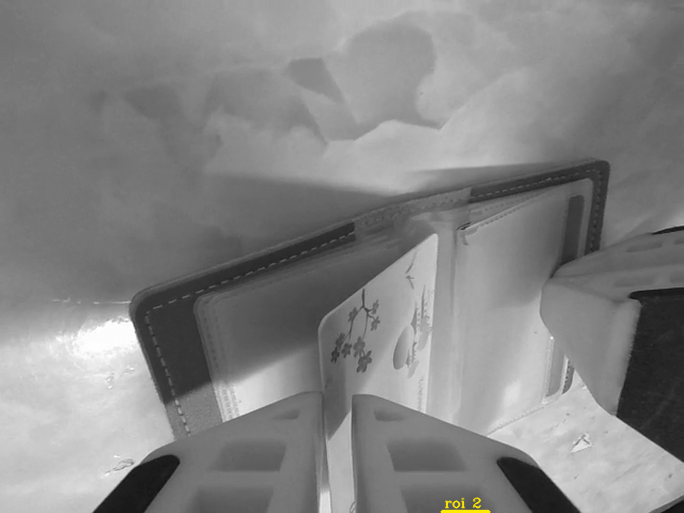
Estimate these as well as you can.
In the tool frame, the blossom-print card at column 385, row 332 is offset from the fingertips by 1 cm to the right, 1 cm up and 2 cm forward.
